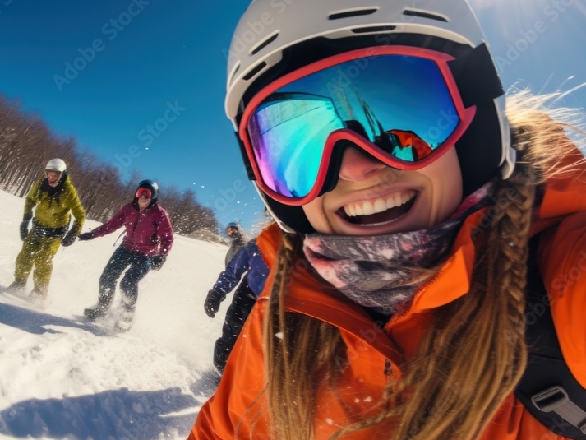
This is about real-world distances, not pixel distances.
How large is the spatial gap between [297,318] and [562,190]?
0.90 metres

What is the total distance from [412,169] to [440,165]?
109 mm

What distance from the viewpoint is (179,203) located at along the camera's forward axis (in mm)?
48522

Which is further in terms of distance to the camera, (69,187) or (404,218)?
(69,187)

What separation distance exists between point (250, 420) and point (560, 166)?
133cm

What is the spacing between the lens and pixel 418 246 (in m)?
1.06

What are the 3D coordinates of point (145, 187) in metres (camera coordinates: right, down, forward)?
(-2.33, -0.54, 6.09)

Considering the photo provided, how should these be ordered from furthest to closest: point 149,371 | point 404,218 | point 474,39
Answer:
point 149,371
point 474,39
point 404,218

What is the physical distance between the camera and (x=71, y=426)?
7.62 feet

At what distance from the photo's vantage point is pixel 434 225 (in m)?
1.14

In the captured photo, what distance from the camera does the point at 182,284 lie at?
10.5m

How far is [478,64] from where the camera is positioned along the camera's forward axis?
1354mm

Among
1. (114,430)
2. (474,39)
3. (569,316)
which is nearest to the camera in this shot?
(569,316)

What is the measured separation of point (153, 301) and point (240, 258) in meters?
4.29

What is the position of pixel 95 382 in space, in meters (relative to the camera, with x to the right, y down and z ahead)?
(-1.46, 1.21, 2.91)

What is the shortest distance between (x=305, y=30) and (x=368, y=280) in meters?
1.02

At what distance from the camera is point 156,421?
2.82 metres

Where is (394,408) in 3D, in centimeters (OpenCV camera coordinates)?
(29, 53, 105)

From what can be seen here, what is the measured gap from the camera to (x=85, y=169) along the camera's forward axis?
56.7 metres

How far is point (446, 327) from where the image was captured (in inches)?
38.8

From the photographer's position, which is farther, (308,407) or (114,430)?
(114,430)

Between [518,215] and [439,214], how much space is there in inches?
10.8
